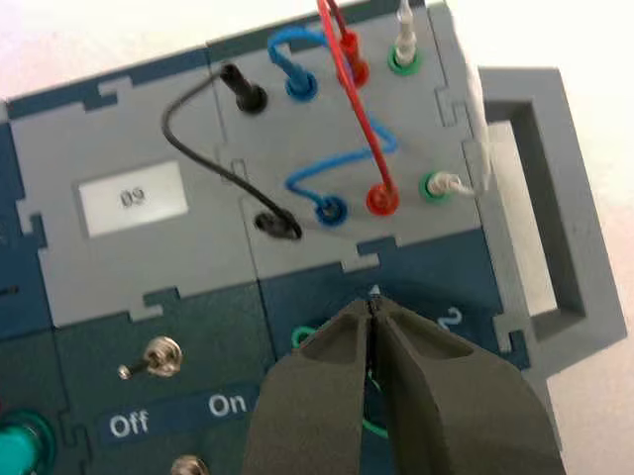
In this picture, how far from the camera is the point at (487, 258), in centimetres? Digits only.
17.4
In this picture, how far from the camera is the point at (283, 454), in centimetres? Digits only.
7.0
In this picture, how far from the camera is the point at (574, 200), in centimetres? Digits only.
16.8
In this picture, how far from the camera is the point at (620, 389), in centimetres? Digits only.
21.8
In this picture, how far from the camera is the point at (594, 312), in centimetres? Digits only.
16.7
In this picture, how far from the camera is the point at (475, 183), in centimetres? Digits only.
17.5
